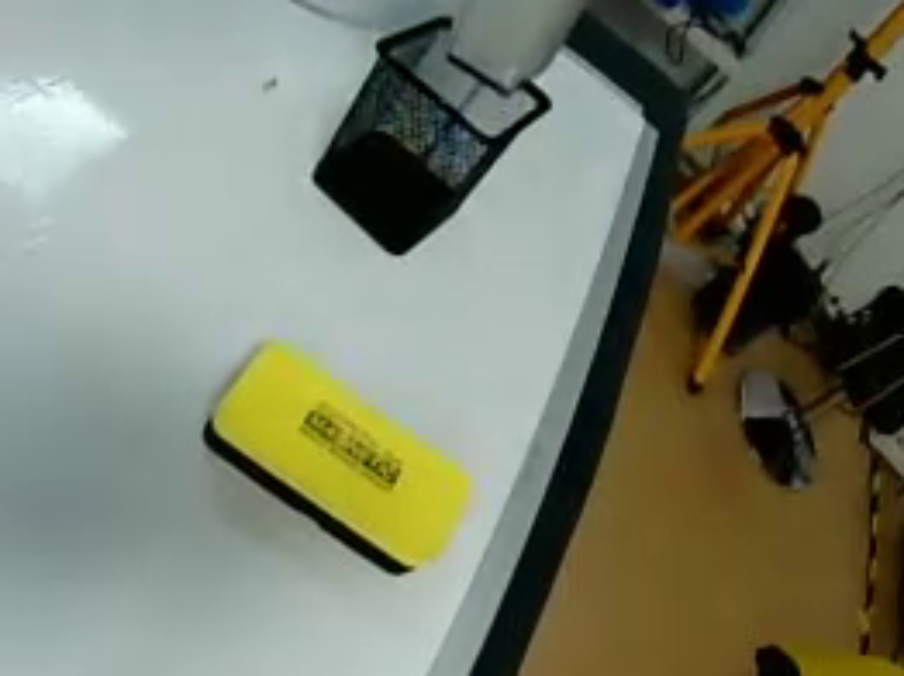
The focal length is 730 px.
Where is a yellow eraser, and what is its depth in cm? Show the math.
Location: (288, 425)
Opposite edges: (232, 385), (450, 537)
Size in the image = √((450 - 232)² + (537 - 385)²) = 266 px
Real size ≈ 11.0 cm
Depth = focal length × real size / size in the image = 730 × 11.0 / 266 = 30.2 cm
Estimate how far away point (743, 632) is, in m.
1.406
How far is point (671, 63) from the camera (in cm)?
200.9
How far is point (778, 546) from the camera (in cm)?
159.2
